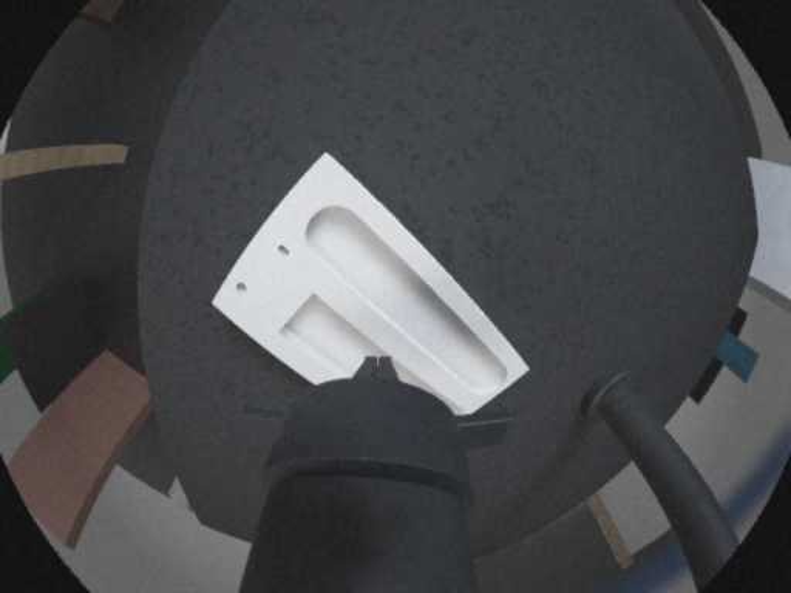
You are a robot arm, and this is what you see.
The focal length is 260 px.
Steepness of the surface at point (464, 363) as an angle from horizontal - 0°
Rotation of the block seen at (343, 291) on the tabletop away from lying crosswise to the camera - 46°
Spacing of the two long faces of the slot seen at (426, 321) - 0.034 meters
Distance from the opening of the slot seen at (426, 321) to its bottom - 0.008 meters
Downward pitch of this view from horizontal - 66°
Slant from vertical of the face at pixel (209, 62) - 90°
